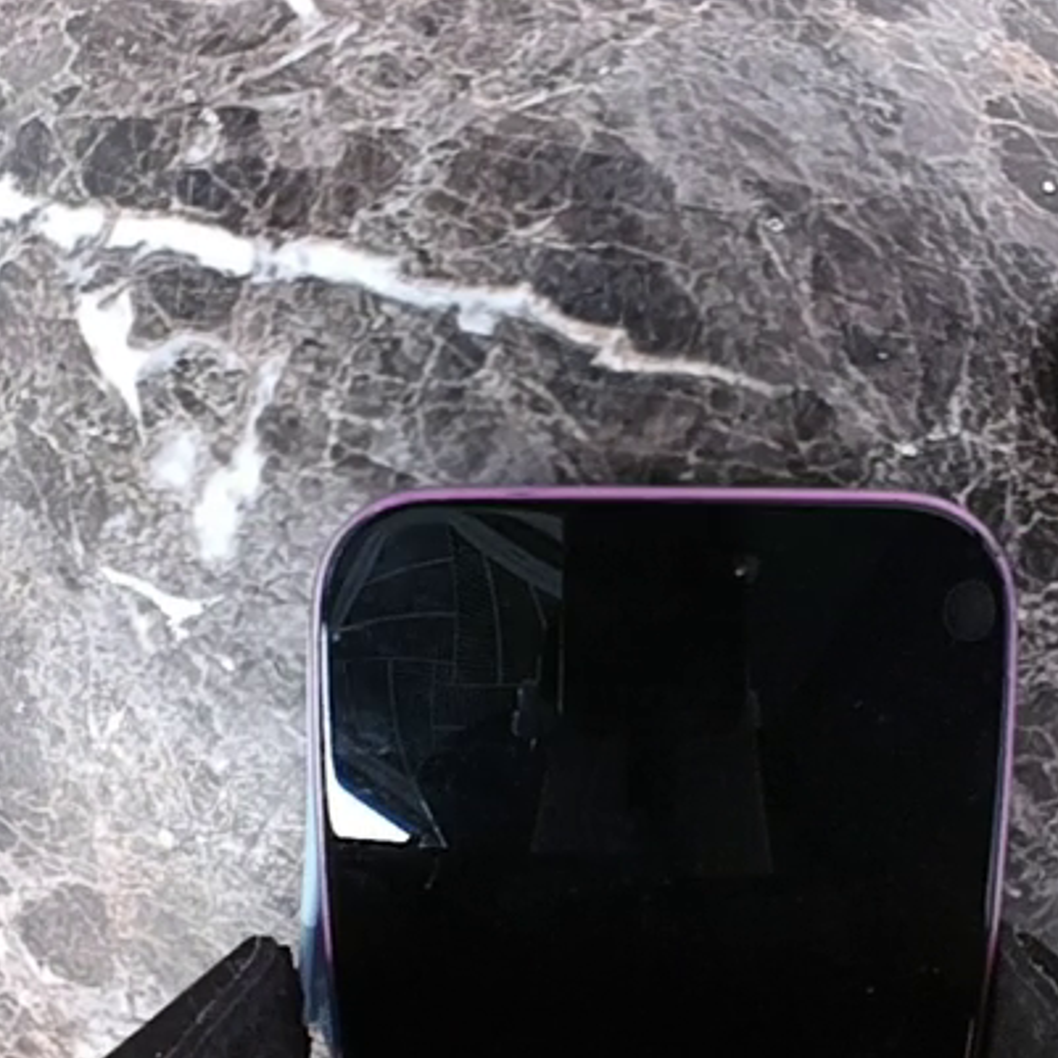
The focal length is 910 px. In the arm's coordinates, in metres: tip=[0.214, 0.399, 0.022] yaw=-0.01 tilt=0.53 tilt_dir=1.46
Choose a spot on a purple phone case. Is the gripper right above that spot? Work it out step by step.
Purple phone case: pixel (317, 930)
Going straight down, the gripper lands at: (638, 997)
Error right in the image ~ -0.037 m
Error up in the image ~ 0.007 m
Image right, in the arm's axes = (cos(yaw), sin(yaw)) = (cos(-0.01), sin(-0.01)) = (1.000, -0.010)
Image up, in the arm's axes = (-sin(yaw), cos(yaw)) = (0.010, 1.000)
Move = error right * image right + error up * image up = -0.037 * (1.000, -0.010) + 0.007 * (0.010, 1.000) = (-0.037, 0.007) m
New position = tip + move = (0.214, 0.399) + (-0.037, 0.007) = (0.177, 0.406) m
Distance to move = sqrt((-0.037)**2 + 0.007**2) = 0.038 m
Lined up (within 0.02 m)? 0.038 >= 0.02, so no
